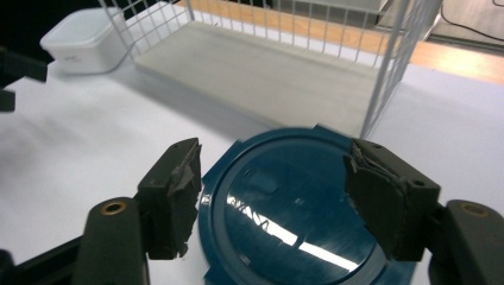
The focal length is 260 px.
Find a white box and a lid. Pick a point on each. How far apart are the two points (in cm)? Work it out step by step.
White box: at (84, 45), depth ~ 40.9 cm
Lid: at (84, 26), depth ~ 43.6 cm
Offset in the image plane ~ 4.6 cm
Depth offset = 43.6 - 40.9 = 2.7 cm
Straight-line distance = sqrt(offset in the image plane**2 + depth offset**2) = sqrt(4.6**2 + 2.7**2) = 5.3 cm
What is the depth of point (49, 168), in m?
0.330
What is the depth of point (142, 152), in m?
0.328
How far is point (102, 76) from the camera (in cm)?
44.6
